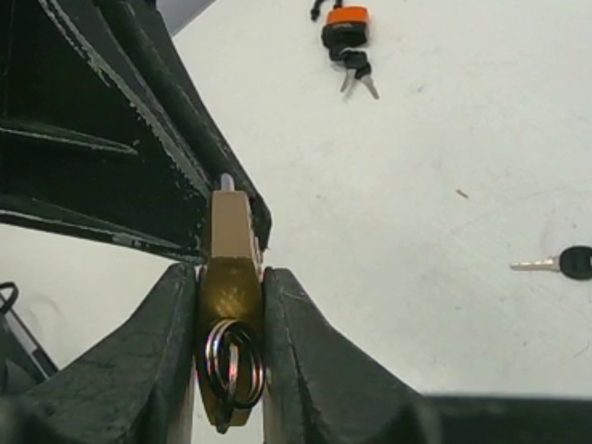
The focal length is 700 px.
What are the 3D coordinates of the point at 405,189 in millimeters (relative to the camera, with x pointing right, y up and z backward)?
(93, 28, -611)

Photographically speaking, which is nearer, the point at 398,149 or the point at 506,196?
the point at 506,196

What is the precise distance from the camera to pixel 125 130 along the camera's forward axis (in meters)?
0.172

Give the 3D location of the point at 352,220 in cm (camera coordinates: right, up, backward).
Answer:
(4.7, 0.2, -60.8)

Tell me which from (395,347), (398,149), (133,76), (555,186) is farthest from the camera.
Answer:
(398,149)

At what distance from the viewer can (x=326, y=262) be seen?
0.592 m

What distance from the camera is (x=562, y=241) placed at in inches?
21.83

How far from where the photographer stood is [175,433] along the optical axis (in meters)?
0.090

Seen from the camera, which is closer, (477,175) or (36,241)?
(477,175)

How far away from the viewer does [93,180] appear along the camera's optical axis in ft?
0.584

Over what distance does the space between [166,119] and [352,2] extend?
619mm

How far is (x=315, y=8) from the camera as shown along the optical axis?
0.746 metres

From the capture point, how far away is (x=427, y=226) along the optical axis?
588 millimetres

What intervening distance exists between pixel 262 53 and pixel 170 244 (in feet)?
1.951

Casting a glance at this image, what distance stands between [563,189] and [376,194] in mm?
151

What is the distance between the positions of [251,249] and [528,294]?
17.86 inches

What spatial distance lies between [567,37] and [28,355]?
0.571 m

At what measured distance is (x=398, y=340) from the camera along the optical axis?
1.781ft

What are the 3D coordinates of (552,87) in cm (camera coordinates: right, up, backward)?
(22.7, 12.0, -63.1)

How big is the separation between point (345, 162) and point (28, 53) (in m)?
0.478

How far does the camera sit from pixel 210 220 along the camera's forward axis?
13.9 cm

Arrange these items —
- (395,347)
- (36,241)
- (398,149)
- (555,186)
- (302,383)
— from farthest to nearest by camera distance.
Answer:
1. (36,241)
2. (398,149)
3. (555,186)
4. (395,347)
5. (302,383)

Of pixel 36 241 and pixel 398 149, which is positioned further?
pixel 36 241
